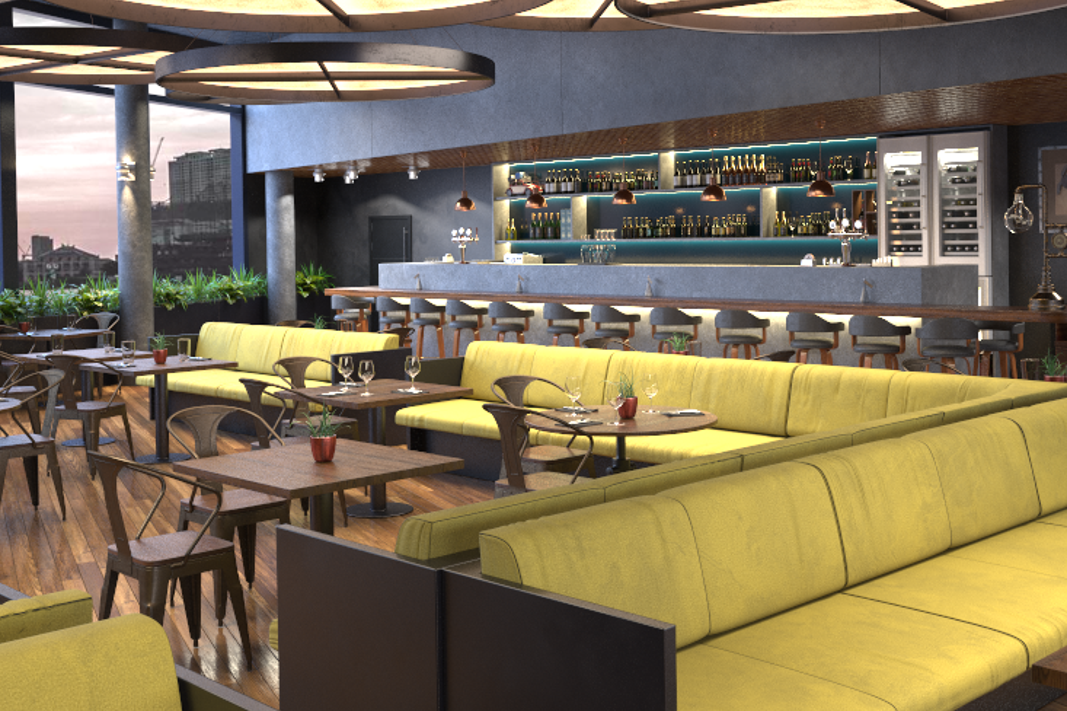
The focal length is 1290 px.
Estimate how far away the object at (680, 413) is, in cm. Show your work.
Opposite edges: (661, 414), (702, 412)
Real span ≈ 22.0 cm
Span in pixels = √((702 − 661)² + (414 − 412)²) = 41 px
Distance = focal length × real span / span in pixels = 1290 × 22.0 / 41 = 692.2 cm
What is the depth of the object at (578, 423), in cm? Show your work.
Opposite edges: (563, 424), (603, 422)
Real span ≈ 20.1 cm
Span in pixels = √((603 − 563)² + (424 − 422)²) = 40 px
Distance = focal length × real span / span in pixels = 1290 × 20.1 / 40 = 648.2 cm
